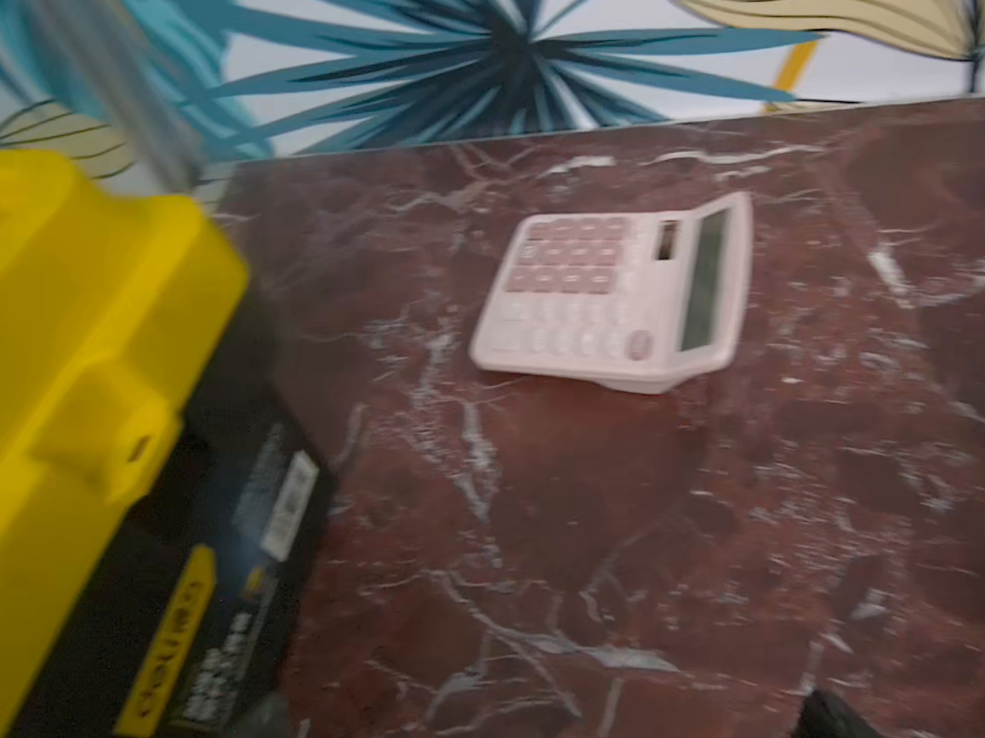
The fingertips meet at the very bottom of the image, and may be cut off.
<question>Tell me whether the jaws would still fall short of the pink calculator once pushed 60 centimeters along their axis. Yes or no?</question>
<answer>No.</answer>
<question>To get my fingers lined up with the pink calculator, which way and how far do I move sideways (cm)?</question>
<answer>4.4 centimeters right to line up with the pink calculator.</answer>
